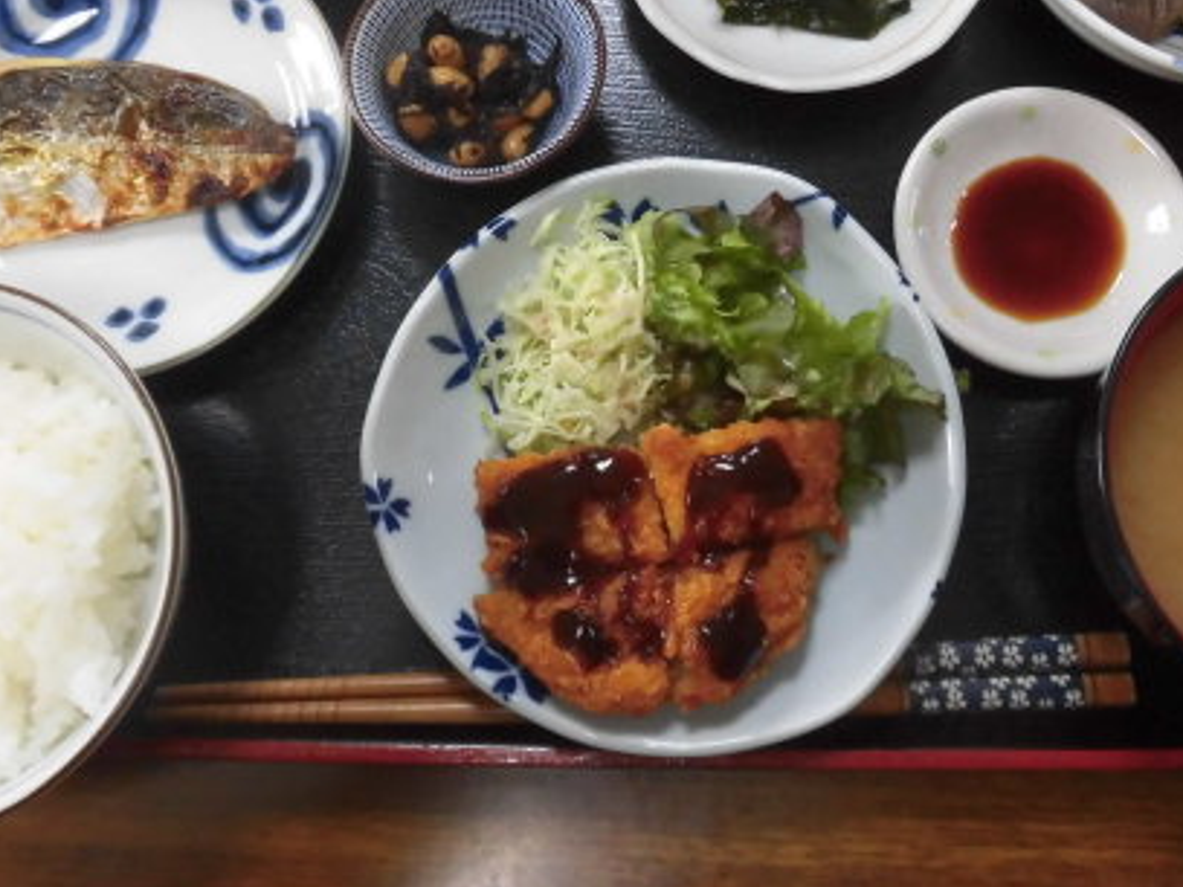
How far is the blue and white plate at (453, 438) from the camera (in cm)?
31.9
